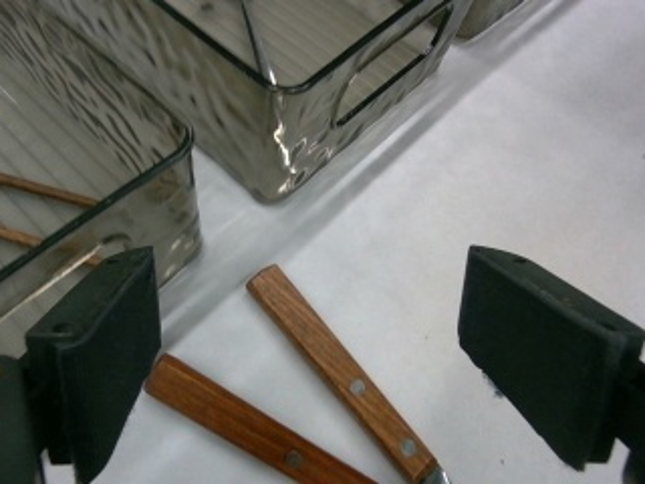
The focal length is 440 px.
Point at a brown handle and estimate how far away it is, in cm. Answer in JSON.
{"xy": [271, 287], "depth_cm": 18.4}
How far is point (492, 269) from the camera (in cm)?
8.6
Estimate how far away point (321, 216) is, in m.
0.21
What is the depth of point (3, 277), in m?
0.11
